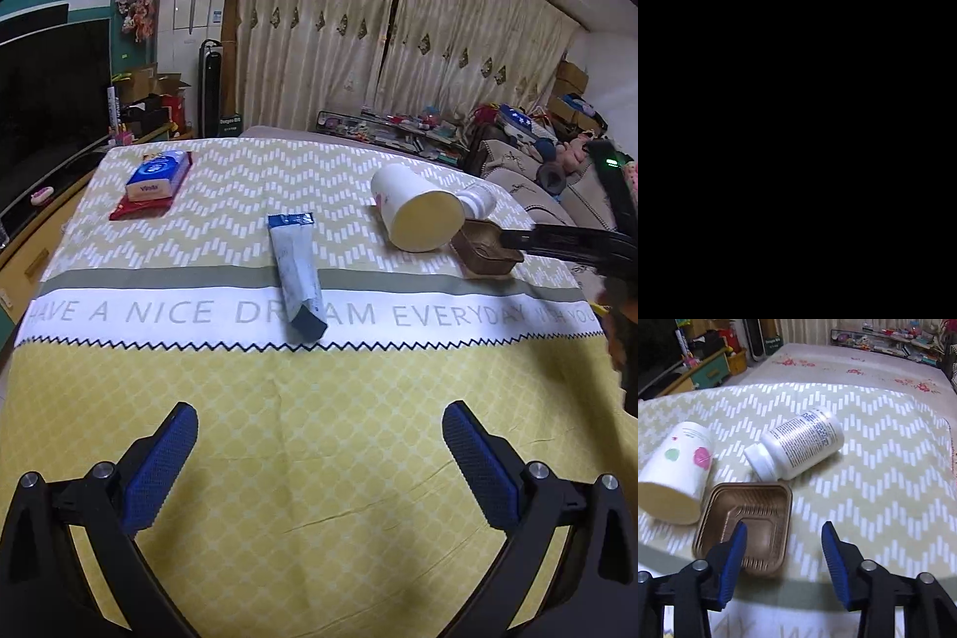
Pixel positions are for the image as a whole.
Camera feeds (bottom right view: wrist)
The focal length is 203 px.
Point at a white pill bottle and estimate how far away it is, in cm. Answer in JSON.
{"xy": [799, 446], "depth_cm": 15.8}
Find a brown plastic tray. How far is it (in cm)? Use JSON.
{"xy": [753, 512], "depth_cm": 16.3}
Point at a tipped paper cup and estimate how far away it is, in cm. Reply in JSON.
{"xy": [677, 479], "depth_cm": 13.4}
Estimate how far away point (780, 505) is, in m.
0.157
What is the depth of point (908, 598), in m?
0.059
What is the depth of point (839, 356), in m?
1.593
